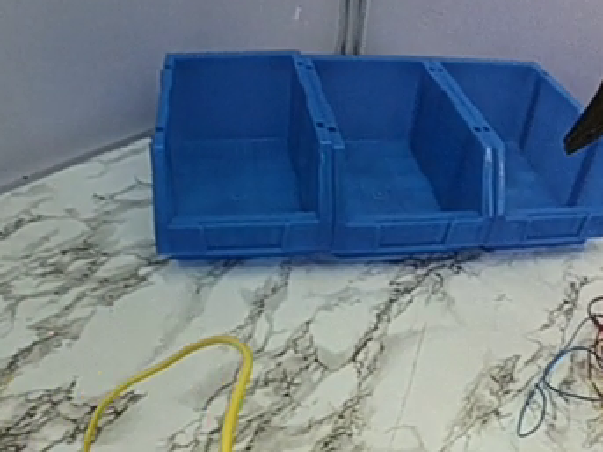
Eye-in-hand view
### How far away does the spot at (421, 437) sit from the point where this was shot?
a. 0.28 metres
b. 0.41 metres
b

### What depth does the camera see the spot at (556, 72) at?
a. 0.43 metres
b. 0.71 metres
b

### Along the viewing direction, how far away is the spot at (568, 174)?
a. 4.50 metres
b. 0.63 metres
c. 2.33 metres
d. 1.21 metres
b

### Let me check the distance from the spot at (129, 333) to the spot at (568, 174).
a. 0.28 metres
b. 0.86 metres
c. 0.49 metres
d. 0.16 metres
c

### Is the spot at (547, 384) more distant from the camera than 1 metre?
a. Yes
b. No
b

